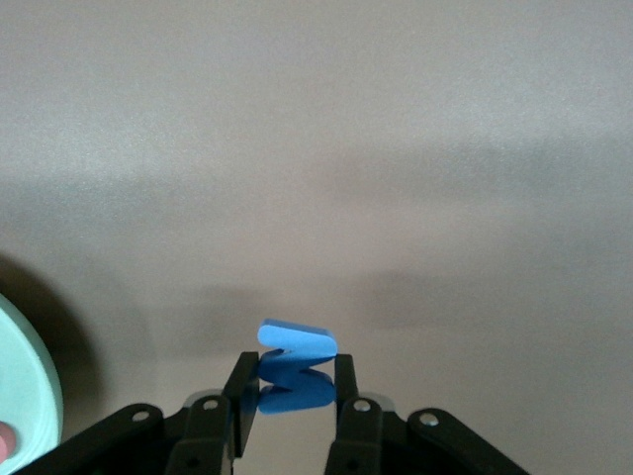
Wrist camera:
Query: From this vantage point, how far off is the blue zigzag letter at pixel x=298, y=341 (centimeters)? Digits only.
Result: 14
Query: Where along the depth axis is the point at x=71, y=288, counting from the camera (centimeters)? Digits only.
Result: 24
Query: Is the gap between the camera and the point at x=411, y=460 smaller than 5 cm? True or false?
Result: false
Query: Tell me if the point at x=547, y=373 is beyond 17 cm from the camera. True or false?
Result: true
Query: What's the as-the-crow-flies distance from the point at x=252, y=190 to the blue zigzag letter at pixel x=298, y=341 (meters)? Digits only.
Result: 0.11
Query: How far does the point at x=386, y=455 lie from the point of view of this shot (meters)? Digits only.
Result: 0.11
